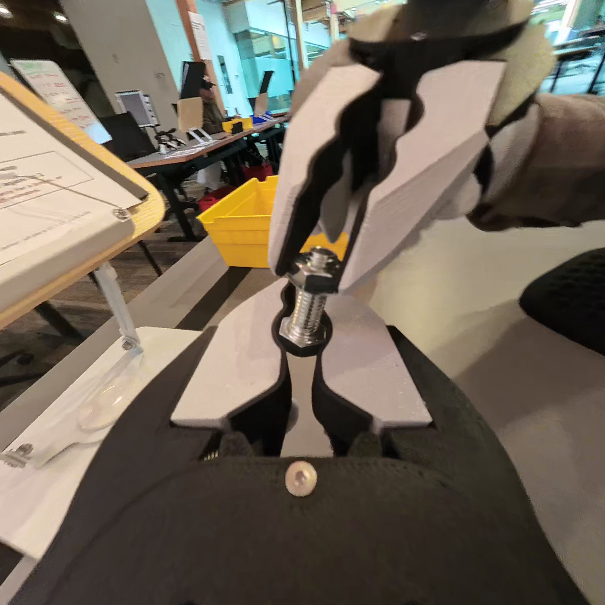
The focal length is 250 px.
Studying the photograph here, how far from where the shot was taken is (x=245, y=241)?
0.423 metres

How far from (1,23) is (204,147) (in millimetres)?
6367

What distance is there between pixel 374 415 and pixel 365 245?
0.044 meters

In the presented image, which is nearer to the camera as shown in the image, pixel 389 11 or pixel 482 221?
pixel 389 11

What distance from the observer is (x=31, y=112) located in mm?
243

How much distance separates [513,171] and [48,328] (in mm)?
2463

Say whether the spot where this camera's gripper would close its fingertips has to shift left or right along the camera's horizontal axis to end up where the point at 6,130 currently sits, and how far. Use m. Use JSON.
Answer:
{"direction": "left", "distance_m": 0.257}

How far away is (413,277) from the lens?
373 mm

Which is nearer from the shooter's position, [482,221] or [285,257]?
[285,257]

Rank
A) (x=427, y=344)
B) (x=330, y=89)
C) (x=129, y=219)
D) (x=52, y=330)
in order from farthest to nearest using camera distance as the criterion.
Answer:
(x=52, y=330) > (x=427, y=344) > (x=129, y=219) > (x=330, y=89)

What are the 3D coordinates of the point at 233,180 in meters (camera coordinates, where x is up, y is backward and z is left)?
(1.462, -3.031, 0.830)

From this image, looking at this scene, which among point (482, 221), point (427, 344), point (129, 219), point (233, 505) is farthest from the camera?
point (427, 344)

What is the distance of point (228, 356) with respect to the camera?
0.081 meters

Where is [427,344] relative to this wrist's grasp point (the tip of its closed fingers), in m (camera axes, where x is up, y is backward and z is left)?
(-0.057, -0.138, -0.137)

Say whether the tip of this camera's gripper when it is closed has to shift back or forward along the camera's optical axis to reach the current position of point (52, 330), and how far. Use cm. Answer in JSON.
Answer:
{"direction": "forward", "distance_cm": 156.2}

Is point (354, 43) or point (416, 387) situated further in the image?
point (354, 43)

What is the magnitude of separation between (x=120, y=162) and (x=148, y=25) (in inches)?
289.33

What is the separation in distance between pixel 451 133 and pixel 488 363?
0.822 ft

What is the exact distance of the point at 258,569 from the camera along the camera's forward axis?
0.039 m

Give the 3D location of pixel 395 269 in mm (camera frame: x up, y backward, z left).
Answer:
(51, -393, -145)

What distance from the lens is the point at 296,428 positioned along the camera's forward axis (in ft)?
0.764

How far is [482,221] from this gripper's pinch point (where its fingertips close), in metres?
0.160

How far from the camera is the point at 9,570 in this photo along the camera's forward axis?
0.188m

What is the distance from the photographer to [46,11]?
491.0 centimetres

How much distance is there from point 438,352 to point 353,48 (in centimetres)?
25.9

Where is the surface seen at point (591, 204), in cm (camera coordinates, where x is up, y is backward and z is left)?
(7.2, -18.8, -21.4)

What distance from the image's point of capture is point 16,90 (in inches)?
9.67
